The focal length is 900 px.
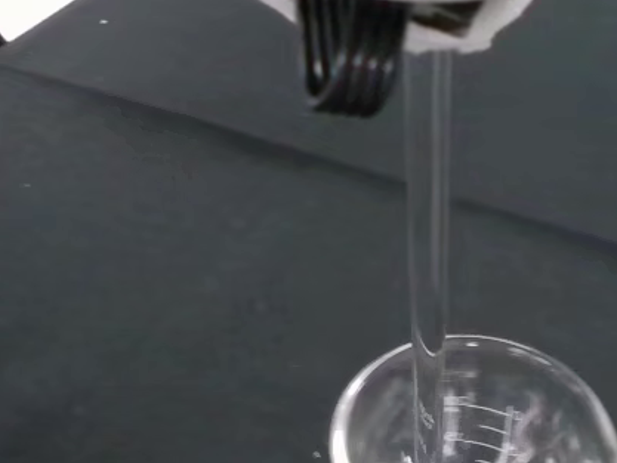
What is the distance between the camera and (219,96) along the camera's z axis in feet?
1.697

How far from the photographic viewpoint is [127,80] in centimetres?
53.8

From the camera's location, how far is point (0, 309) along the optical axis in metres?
0.399

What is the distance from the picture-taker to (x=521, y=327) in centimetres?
37.1

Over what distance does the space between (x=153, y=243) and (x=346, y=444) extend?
0.226 m

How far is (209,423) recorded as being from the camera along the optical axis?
0.345m

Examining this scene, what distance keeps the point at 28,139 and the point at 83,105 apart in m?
0.040

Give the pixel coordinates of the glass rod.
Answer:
[426, 342]

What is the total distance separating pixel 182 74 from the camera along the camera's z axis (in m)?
0.538

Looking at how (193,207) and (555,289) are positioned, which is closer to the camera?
(555,289)

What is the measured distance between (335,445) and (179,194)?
25.4 centimetres

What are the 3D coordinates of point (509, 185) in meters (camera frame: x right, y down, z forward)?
(0.097, -0.022, 0.440)

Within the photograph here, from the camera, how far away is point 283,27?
571mm

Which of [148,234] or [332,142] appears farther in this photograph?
[332,142]

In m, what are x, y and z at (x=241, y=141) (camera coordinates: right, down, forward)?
(-0.036, -0.048, 0.484)

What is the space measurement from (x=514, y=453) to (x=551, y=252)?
0.165m

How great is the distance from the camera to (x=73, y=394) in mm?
360

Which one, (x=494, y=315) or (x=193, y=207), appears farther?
(x=193, y=207)
